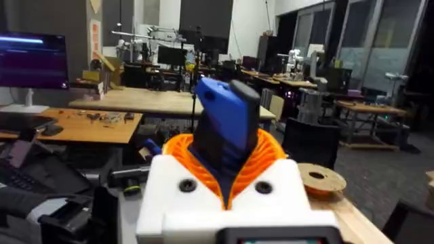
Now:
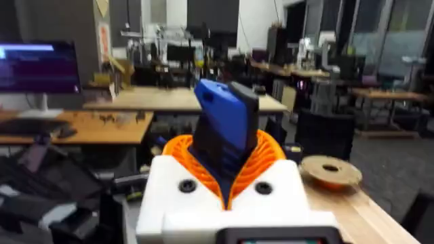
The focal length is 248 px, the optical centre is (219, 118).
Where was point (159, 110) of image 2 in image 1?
[148, 112]
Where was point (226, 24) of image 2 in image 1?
[219, 29]
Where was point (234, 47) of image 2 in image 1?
[226, 53]
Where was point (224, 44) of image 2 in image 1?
[215, 49]
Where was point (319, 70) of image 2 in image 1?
[307, 81]
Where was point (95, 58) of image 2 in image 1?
[85, 55]
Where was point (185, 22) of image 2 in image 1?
[177, 24]
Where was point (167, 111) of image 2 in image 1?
[156, 113]
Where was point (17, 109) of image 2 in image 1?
[1, 103]
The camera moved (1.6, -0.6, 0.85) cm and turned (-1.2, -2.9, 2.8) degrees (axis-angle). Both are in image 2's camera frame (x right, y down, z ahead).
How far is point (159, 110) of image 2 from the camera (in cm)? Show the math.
Same point in image 1: (148, 112)
Lens distortion: small
Corrected for the turn = (148, 112) rotated by (1.2, 2.9, -2.8) degrees = (161, 110)
Parallax in x = 161 − 159 = 2 px, too small to triangulate
Depth ≈ 226.9 cm
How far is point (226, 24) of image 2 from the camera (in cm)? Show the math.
Same point in image 1: (219, 29)
Lens distortion: small
Corrected for the turn = (219, 29) rotated by (1.2, 2.9, -2.8) degrees = (227, 23)
Parallax in x = 227 − 226 = 1 px, too small to triangulate
Depth ≈ 610.9 cm
